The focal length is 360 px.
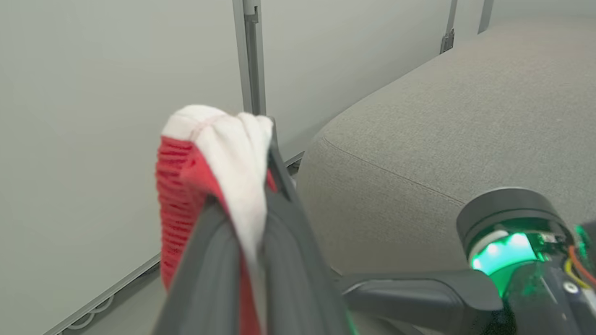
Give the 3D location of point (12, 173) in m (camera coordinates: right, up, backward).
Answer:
(-0.395, -0.011, -0.450)

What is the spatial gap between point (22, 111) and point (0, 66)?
6.6 centimetres

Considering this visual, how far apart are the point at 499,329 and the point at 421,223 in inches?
13.88

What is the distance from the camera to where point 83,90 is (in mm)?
481

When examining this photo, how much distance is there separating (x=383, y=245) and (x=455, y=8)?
1379 mm

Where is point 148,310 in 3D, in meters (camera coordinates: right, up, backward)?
(-0.297, -0.283, -0.709)

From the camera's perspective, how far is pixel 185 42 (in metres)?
0.58

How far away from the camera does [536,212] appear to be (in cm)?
15.2

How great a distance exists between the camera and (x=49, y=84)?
442 millimetres

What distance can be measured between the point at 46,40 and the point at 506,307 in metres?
0.54

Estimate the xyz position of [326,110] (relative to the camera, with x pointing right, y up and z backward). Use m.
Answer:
(0.082, 0.166, -1.032)

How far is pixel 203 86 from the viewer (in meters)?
0.65

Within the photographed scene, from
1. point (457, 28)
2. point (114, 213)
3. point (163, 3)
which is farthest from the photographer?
point (457, 28)

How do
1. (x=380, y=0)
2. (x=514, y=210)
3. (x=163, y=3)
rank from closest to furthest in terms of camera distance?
(x=514, y=210), (x=163, y=3), (x=380, y=0)

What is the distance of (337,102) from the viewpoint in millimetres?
1053

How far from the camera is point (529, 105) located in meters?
0.57

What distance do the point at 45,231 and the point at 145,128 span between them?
220 mm

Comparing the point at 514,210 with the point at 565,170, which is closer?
the point at 514,210

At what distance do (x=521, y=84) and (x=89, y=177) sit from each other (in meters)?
0.74

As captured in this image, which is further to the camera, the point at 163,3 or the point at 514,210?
the point at 163,3

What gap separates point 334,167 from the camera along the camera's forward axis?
22.07 inches

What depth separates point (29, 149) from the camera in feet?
1.50
